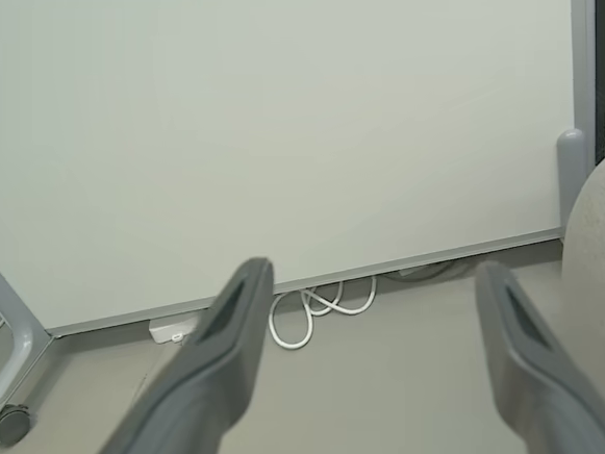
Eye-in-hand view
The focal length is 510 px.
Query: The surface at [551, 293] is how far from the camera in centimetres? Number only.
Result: 75.3
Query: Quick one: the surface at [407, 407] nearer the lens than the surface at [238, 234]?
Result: yes
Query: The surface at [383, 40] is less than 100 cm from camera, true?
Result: yes
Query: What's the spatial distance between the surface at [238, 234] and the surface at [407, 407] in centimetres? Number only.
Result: 36.7
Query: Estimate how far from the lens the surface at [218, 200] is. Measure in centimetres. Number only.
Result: 79.4
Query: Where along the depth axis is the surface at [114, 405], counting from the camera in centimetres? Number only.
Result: 86.0
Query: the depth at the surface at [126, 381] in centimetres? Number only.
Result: 90.2
